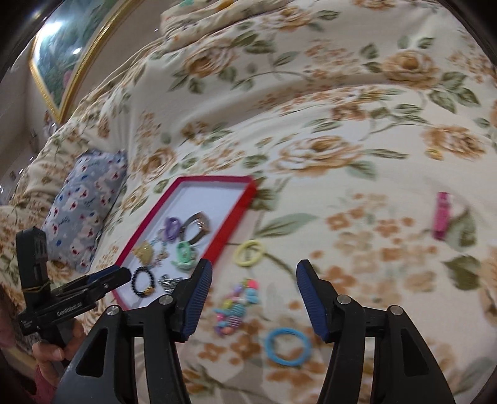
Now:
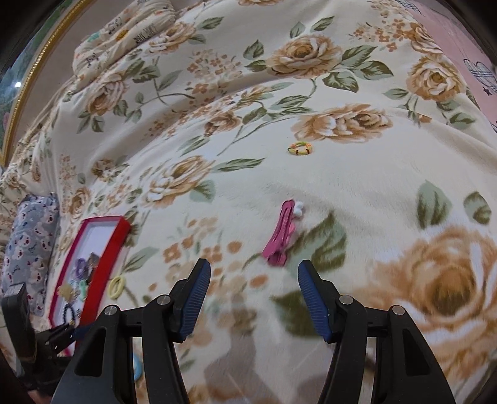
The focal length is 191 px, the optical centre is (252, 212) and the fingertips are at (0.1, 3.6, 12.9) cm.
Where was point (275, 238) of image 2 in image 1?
[439, 219]
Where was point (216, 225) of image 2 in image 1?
[386, 202]
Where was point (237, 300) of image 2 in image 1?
[419, 263]
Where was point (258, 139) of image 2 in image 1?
[395, 136]
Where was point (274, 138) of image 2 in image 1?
[408, 139]
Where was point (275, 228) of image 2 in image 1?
[437, 211]
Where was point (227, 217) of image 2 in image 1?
[396, 196]
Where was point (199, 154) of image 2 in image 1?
[337, 135]
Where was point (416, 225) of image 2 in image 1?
out of view
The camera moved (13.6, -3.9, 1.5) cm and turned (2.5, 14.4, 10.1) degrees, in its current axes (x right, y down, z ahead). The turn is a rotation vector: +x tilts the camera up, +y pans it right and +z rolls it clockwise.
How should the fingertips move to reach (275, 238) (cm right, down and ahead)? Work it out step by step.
Same point in image 1: (439, 219)
Lens distortion: too large to triangulate
Depth: about 15.1 cm
Right of the camera = (x - centre x) * depth / focal length = (275 - 252) * 15.1 / 191 = 1.8 cm
Down from the camera = (y - centre y) * depth / focal length = (238 - 212) * 15.1 / 191 = 2.1 cm
From the fingertips = (right, down, depth) - fingertips = (1.8, 2.1, 15.1) - (0.1, 3.6, 12.9) = (1.7, -1.5, 2.2) cm
Between the fingers? no
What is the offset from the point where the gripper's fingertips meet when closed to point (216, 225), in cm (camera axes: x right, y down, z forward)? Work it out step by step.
Same point in image 1: (386, 202)
Lens distortion: too large to triangulate
Depth: about 19.3 cm
Right of the camera = (x - centre x) * depth / focal length = (216 - 252) * 19.3 / 191 = -3.6 cm
Down from the camera = (y - centre y) * depth / focal length = (225 - 212) * 19.3 / 191 = 1.3 cm
From the fingertips = (right, down, depth) - fingertips = (-3.6, 1.3, 19.3) - (0.1, 3.6, 12.9) = (-3.7, -2.3, 6.4) cm
Between the fingers? no
